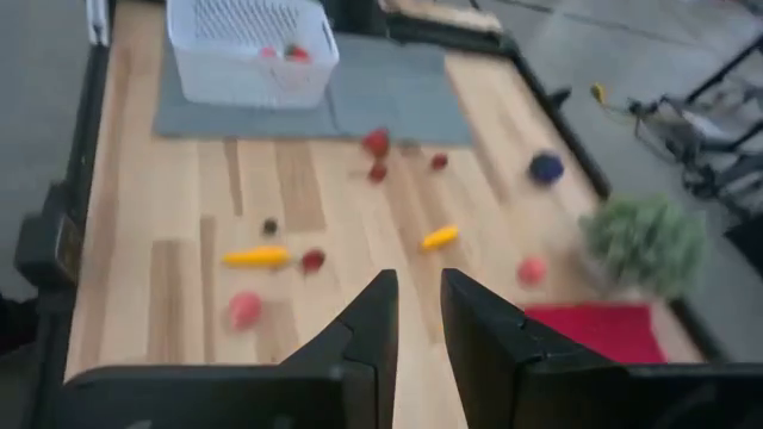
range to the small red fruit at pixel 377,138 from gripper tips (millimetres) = 435
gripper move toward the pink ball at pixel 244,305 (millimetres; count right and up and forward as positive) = [-134, -139, 197]
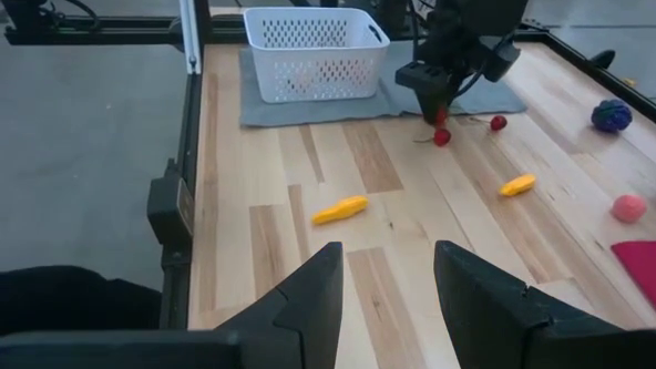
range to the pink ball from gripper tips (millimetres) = 433
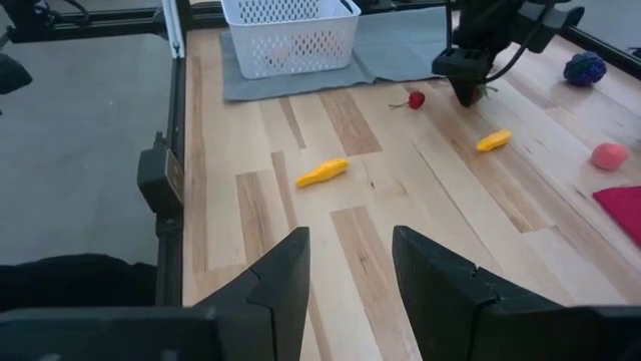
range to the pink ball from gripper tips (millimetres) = 423
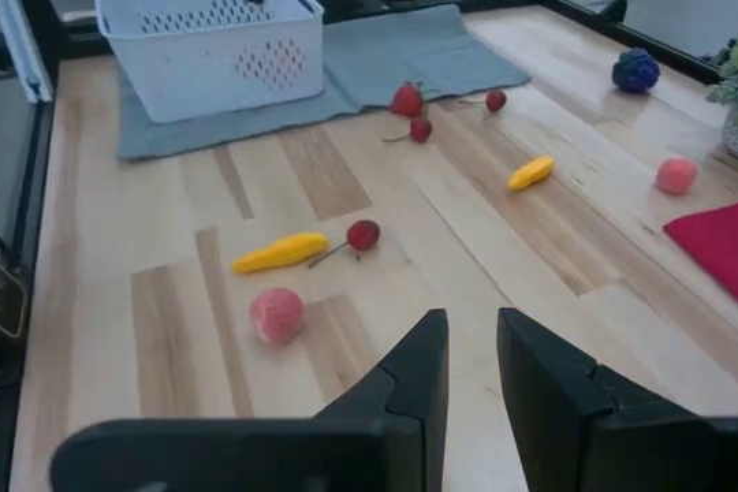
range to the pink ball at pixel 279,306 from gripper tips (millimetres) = 172
